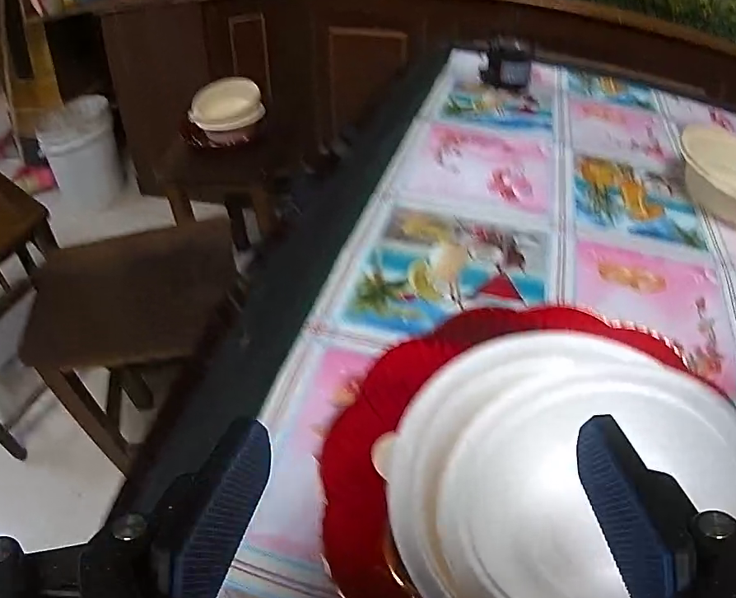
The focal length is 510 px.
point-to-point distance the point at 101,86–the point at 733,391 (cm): 219.2
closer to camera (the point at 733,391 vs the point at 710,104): point at 733,391
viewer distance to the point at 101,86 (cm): 174.1
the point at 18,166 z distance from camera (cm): 193.1
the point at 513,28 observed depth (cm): 116.1
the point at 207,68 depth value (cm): 131.0
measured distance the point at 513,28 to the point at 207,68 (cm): 86.1
